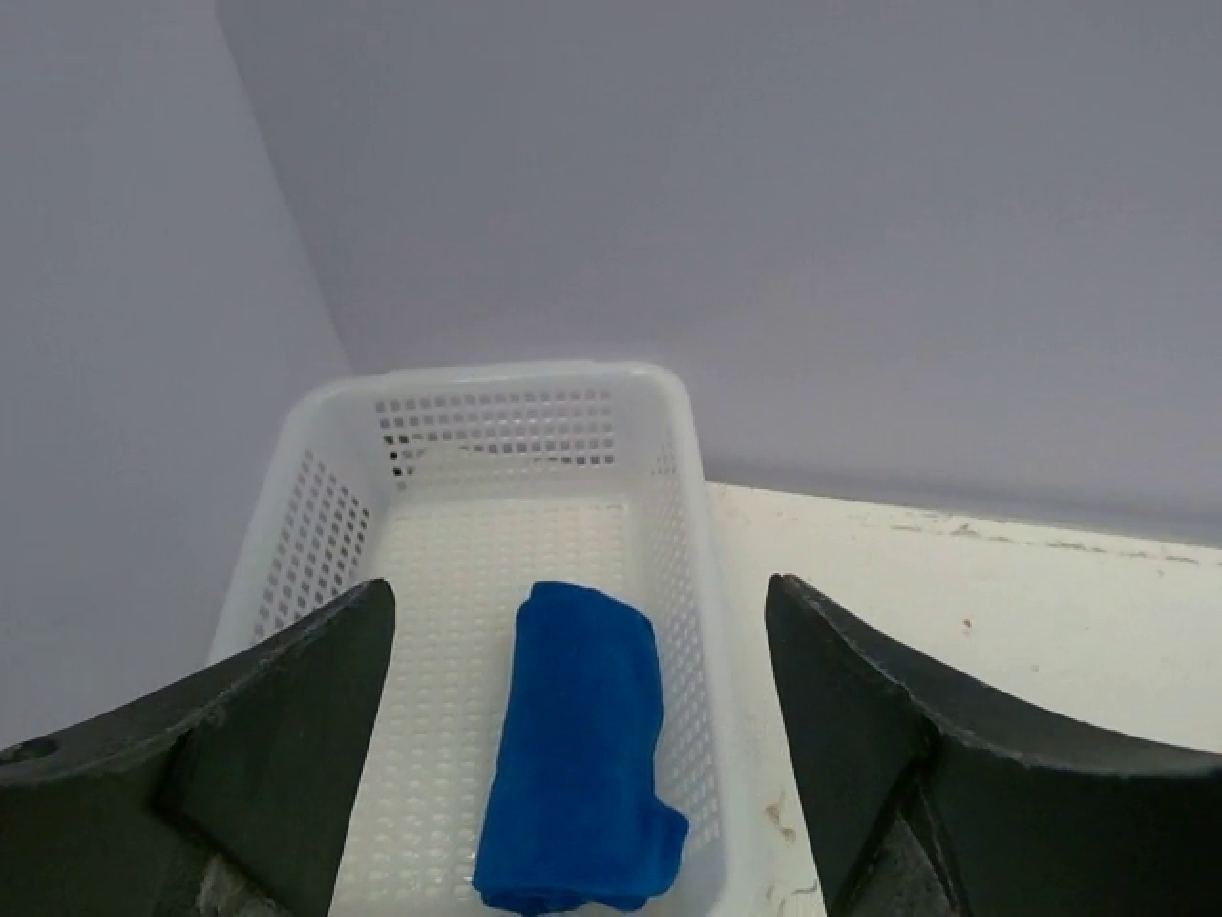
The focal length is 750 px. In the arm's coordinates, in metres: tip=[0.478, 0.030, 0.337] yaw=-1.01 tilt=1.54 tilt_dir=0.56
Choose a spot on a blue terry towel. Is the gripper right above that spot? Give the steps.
Blue terry towel: at (579, 831)
Where the gripper would land: (627, 870)
Offset right in the image: about -0.023 m
Offset up in the image: about 0.018 m
Image right, in the arm's axes = (cos(yaw), sin(yaw)) = (cos(-1.01), sin(-1.01)) = (0.532, -0.847)
Image up, in the arm's axes = (-sin(yaw), cos(yaw)) = (0.847, 0.532)
Move = offset right * image right + offset up * image up = -0.023 * (0.532, -0.847) + 0.018 * (0.847, 0.532) = (0.003, 0.029) m
Goal = tip + move = (0.478, 0.030) + (0.003, 0.029) = (0.481, 0.059) m
Distance to move = sqrt(0.003^2 + 0.029^2) = 0.029 m
Lined up (within 0.02 m)? 0.029 >= 0.02, so no
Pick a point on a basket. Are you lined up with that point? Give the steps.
Basket: at (461, 486)
Where the gripper would land: (627, 870)
Offset right in the image: about -0.127 m
Offset up in the image: about 0.278 m
Image right, in the arm's axes = (cos(yaw), sin(yaw)) = (cos(-1.01), sin(-1.01)) = (0.532, -0.847)
Image up, in the arm's axes = (-sin(yaw), cos(yaw)) = (0.847, 0.532)
Move = offset right * image right + offset up * image up = -0.127 * (0.532, -0.847) + 0.278 * (0.847, 0.532) = (0.168, 0.255) m
Goal = tip + move = (0.478, 0.030) + (0.168, 0.255) = (0.646, 0.285) m
Distance to move = sqrt(0.168^2 + 0.255^2) = 0.305 m
Lined up (within 0.02 m)? 0.305 >= 0.02, so no
